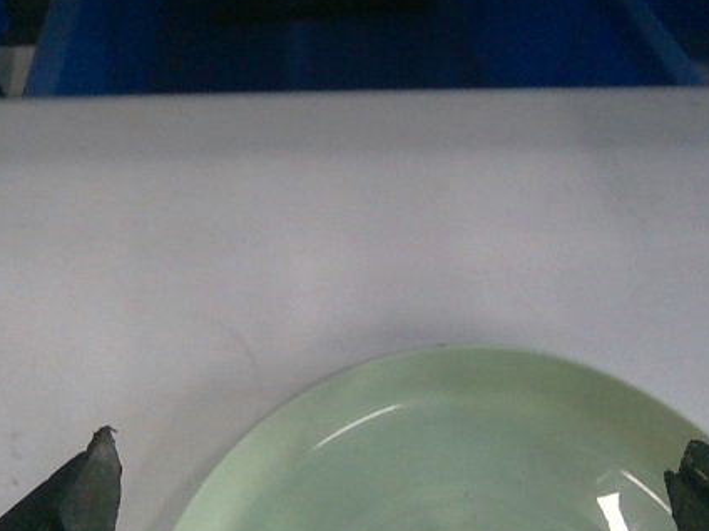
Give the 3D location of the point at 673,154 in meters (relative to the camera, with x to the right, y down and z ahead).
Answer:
(0.124, -0.043, 0.271)

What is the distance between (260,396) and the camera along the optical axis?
0.652 ft

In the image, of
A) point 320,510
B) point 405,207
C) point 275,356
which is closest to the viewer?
point 320,510

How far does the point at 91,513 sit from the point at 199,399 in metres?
0.108

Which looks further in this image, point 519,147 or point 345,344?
point 519,147

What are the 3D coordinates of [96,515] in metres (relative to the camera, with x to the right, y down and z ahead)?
(-0.037, 0.036, 0.092)

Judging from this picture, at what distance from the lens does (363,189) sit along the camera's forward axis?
0.804 ft

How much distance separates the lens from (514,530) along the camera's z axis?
0.603 feet

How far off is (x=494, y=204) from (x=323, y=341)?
0.276 feet

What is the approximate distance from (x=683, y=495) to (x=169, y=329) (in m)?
0.154

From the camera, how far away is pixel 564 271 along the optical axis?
0.236 meters

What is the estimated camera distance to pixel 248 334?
0.210 meters

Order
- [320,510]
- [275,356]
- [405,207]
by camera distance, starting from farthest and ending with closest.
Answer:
1. [405,207]
2. [275,356]
3. [320,510]

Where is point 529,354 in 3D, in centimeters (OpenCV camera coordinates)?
(5.0, 2.6, 19.4)

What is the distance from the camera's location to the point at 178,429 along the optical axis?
0.191 meters

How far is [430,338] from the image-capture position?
21.6 centimetres

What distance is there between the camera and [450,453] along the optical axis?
19.1cm

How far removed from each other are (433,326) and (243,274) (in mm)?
64

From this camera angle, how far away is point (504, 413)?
0.198 meters

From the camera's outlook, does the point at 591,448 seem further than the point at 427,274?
No

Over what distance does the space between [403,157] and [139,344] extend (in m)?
0.117

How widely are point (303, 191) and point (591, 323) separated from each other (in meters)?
0.108

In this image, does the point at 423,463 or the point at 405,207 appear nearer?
the point at 423,463
